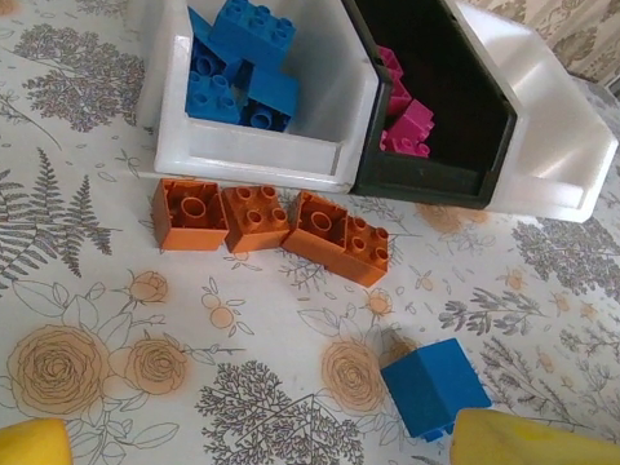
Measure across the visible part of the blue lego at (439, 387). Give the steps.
Physical size ≈ 4.4 cm
Edges: (397, 410), (474, 368)
Size in the image = √((474 - 397)² + (410 - 368)²) = 88 px
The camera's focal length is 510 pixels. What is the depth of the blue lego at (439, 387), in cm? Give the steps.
Depth = focal length · physical size / size in the image = 510 · 4.4 / 88 = 25.5 cm
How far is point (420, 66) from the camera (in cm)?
40.9
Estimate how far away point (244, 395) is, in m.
0.236
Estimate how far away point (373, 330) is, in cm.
29.0
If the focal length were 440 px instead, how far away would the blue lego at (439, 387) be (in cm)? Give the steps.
Depth = focal length · physical size / size in the image = 440 · 4.4 / 88 = 22.0 cm
